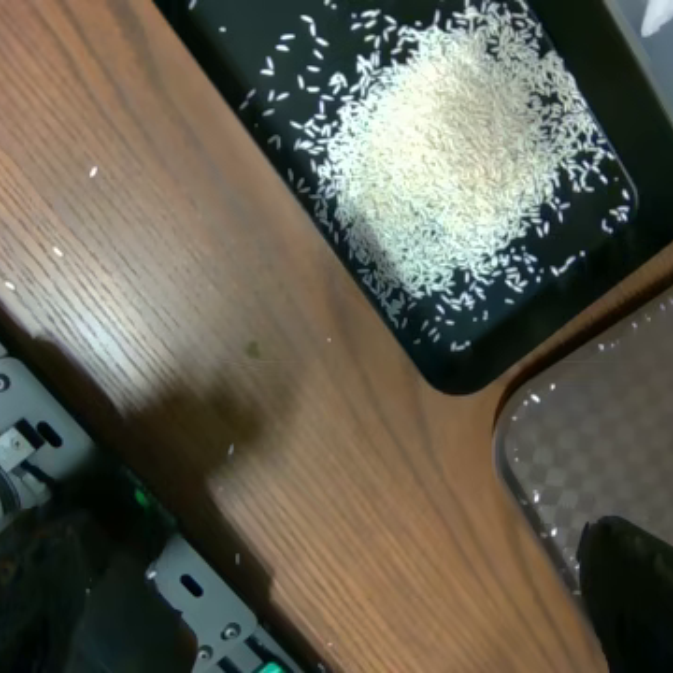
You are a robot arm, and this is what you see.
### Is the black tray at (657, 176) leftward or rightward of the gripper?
Right!

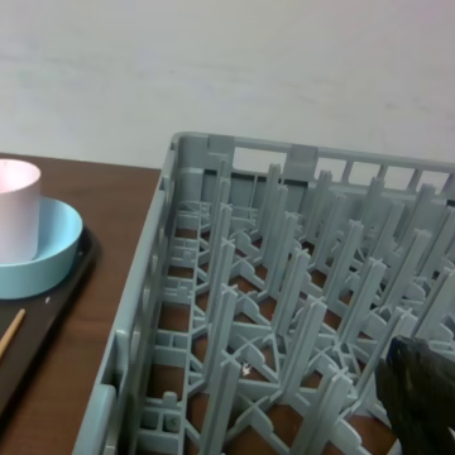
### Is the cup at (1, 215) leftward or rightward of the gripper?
Left!

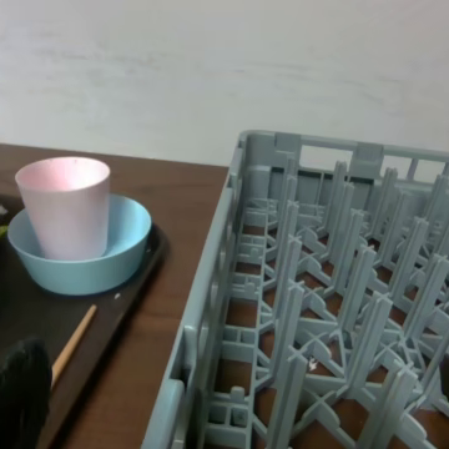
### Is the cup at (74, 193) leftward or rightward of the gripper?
Left!

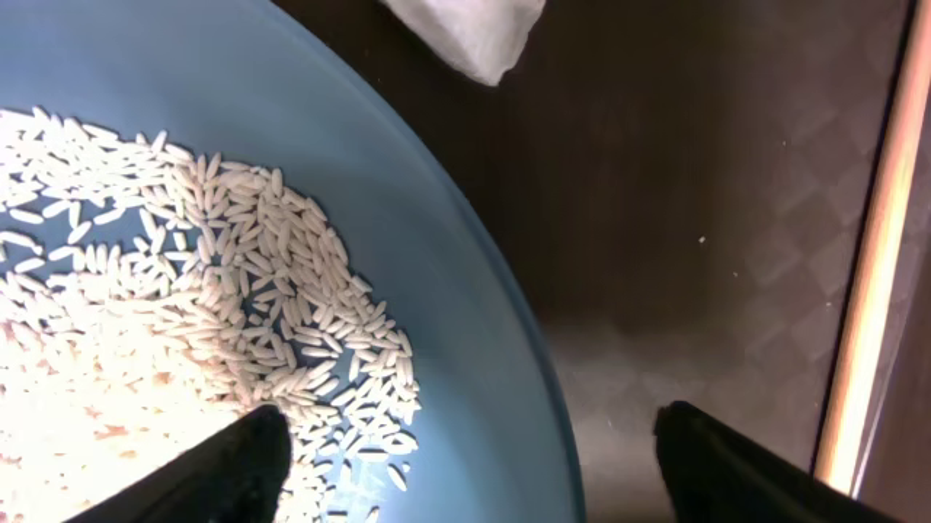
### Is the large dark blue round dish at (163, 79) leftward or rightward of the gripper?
Left!

